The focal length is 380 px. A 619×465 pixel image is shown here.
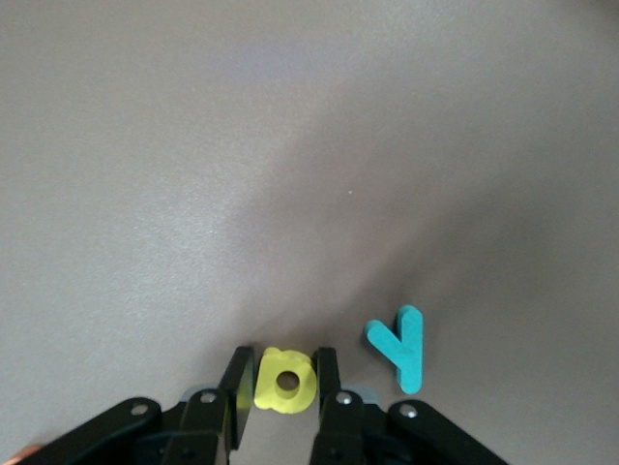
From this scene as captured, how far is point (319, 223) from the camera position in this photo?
158 millimetres

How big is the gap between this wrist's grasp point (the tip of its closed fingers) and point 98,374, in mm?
84

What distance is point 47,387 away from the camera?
165mm

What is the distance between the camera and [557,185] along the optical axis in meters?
0.154

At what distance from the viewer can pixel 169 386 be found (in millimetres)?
164

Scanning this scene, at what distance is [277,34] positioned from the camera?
0.153 m

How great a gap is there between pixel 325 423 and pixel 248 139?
110 millimetres

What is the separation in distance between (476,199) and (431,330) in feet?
0.192

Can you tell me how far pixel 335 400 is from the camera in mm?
116

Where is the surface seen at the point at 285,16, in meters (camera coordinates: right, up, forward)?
(-0.011, 0.089, 0.152)

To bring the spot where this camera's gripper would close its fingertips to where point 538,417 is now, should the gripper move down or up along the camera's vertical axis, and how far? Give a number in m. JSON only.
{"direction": "down", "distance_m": 0.020}

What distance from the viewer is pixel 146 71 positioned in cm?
15.5

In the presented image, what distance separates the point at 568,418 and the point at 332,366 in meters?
0.110

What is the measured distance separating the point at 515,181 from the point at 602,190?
0.119 feet

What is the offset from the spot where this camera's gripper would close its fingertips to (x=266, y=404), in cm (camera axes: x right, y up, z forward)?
(-0.8, -1.0, -1.2)

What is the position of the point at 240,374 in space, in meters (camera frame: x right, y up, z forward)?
(-0.026, -0.051, 0.136)

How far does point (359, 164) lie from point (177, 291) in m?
0.094

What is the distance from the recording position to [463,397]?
161 mm

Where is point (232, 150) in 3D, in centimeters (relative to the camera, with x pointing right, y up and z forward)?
(-3.3, 3.5, 15.6)

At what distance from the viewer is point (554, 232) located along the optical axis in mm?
155

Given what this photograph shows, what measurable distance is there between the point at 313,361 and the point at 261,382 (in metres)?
0.024

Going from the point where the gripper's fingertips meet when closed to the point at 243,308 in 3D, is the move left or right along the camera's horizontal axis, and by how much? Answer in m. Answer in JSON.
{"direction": "left", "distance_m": 0.019}
